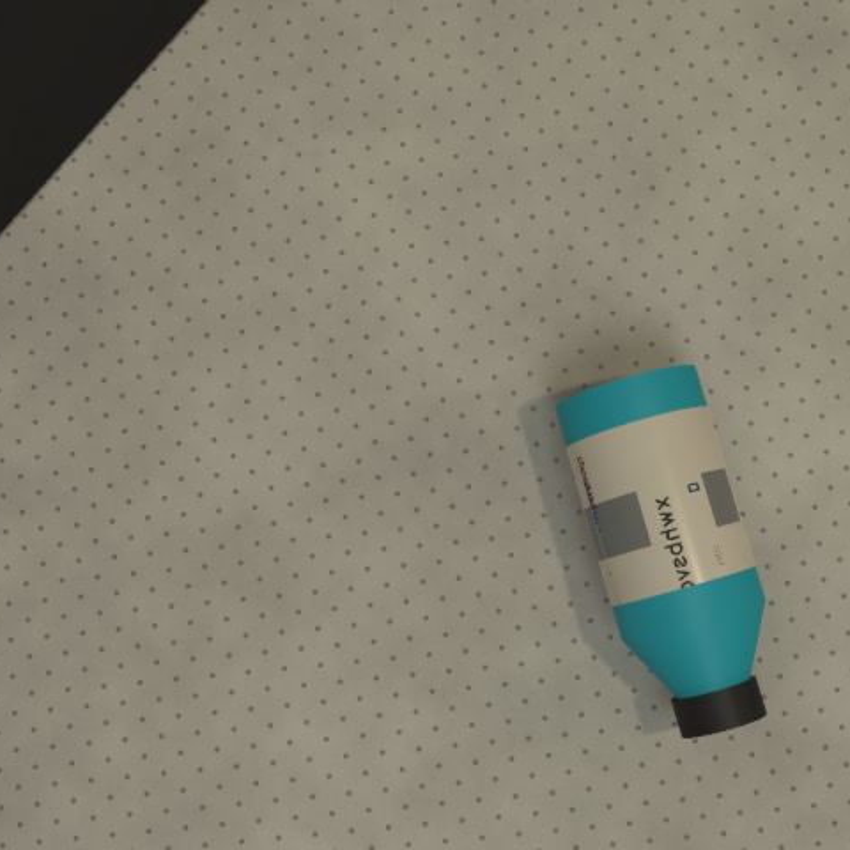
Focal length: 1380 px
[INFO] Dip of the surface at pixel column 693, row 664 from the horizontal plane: 33°
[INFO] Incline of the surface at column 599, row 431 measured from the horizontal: 34°
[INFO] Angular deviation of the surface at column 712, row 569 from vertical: 70°
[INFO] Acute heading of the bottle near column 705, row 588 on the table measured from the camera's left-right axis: 75°
